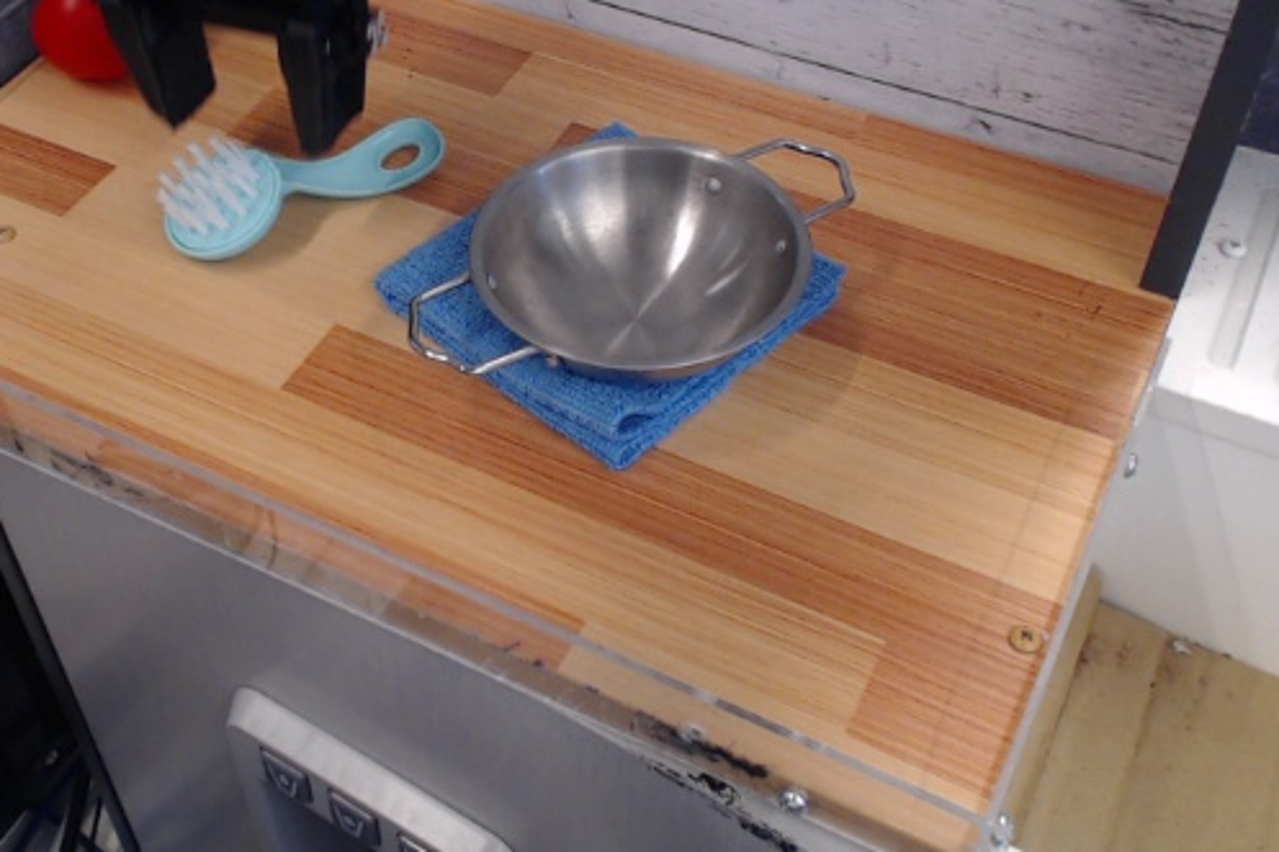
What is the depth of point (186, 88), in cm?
51.3
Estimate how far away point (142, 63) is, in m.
0.493
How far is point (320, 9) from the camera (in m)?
0.457
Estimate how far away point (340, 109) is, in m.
0.493
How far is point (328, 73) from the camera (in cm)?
46.3
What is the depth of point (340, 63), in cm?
46.9
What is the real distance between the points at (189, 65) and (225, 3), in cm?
4.4
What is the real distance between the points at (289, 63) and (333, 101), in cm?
1.8
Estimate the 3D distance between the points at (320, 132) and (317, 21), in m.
0.039
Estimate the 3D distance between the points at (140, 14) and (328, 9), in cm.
6.6
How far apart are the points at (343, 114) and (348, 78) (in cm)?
1.2
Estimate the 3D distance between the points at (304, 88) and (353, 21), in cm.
2.6
